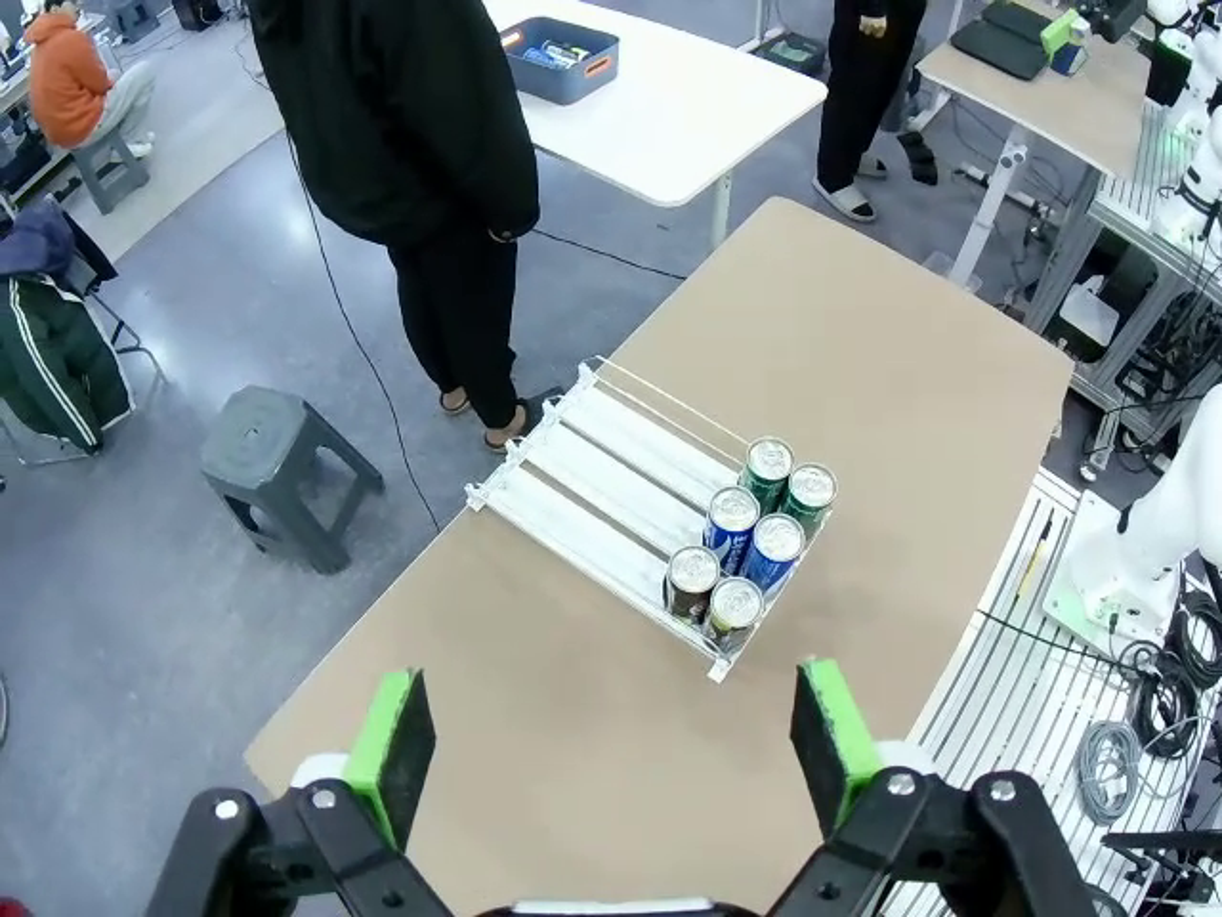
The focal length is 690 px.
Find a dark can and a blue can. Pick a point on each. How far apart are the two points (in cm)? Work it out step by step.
Dark can: at (694, 568), depth ≈ 67.3 cm
Blue can: at (778, 543), depth ≈ 66.4 cm
Offset in the image plane ≈ 8.6 cm
Depth offset = 67.3 - 66.4 = 0.9 cm
Distance = √(offset in the image plane² + depth offset²) = √(8.6² + 0.9²) = 8.6 cm
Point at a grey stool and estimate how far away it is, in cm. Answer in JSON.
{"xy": [264, 438], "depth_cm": 147.5}
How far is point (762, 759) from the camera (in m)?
0.69
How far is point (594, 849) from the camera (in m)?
0.65
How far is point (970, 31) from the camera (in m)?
1.52
